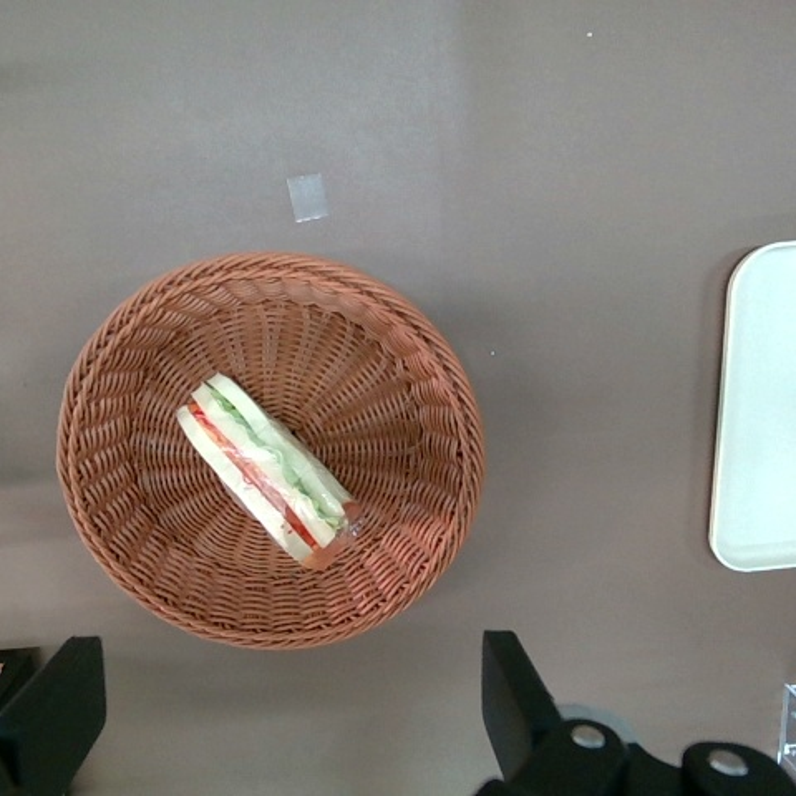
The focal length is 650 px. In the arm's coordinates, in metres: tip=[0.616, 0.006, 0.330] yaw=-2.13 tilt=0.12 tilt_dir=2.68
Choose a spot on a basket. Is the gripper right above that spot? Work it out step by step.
Basket: pixel (329, 349)
Spot straight below the gripper: (311, 353)
Offset right in the image ≈ 0.013 m
Offset up in the image ≈ 0.002 m
Image right, in the arm's axes = (cos(yaw), sin(yaw)) = (cos(-2.13), sin(-2.13)) = (-0.531, -0.848)
Image up, in the arm's axes = (-sin(yaw), cos(yaw)) = (0.848, -0.531)
Move = offset right * image right + offset up * image up = 0.013 * (-0.531, -0.848) + 0.002 * (0.848, -0.531) = (-0.005, -0.012) m
Goal = tip + move = (0.616, 0.006) + (-0.005, -0.012) = (0.611, -0.006) m
Distance to move = sqrt((-0.005)^2 + (-0.012)^2) = 0.013 m
Lined up (within 0.02 m)? 0.013 < 0.02, so yes
